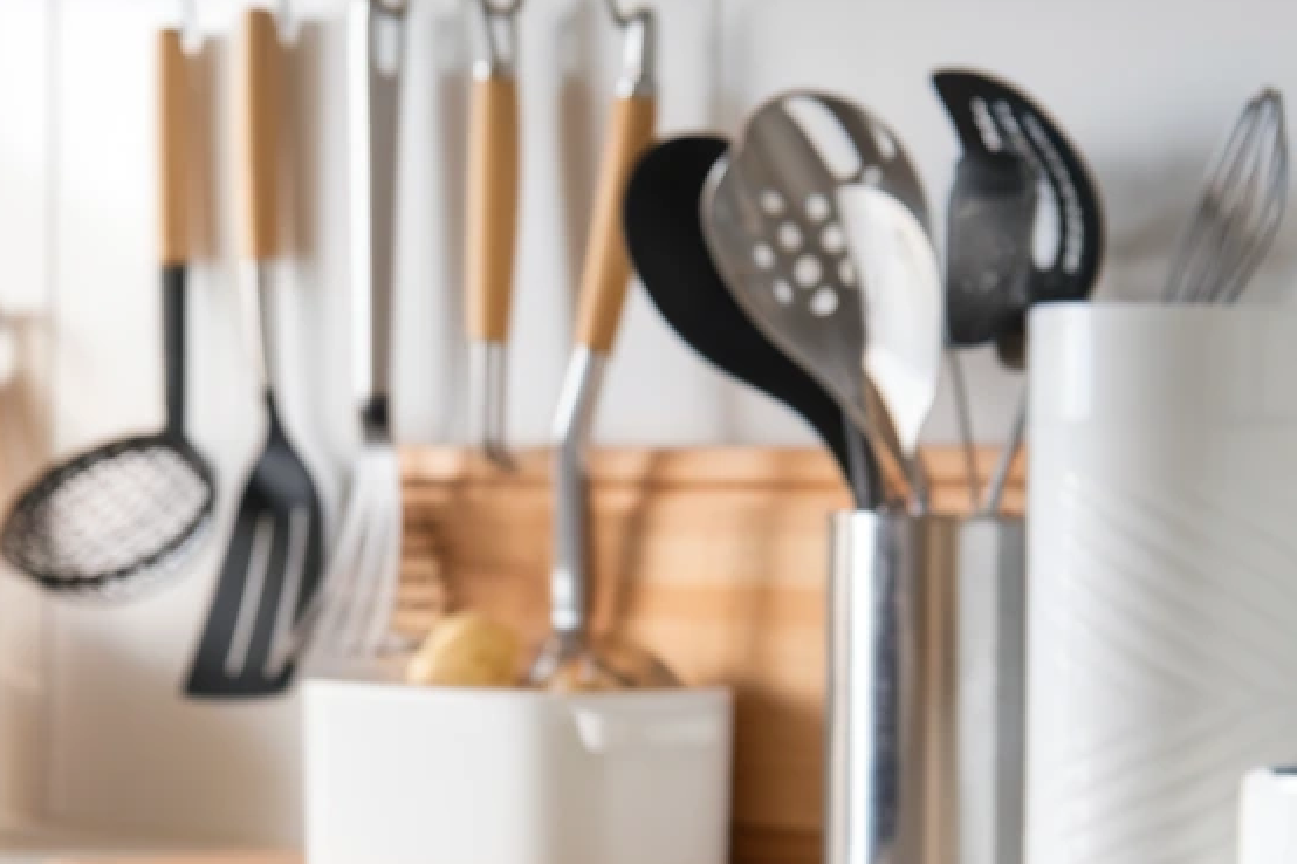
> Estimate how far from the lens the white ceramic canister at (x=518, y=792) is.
2.05 m
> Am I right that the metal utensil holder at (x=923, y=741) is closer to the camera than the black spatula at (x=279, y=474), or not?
yes
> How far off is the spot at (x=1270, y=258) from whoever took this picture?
1.99 m
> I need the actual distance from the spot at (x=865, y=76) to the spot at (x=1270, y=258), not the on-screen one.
0.21 m
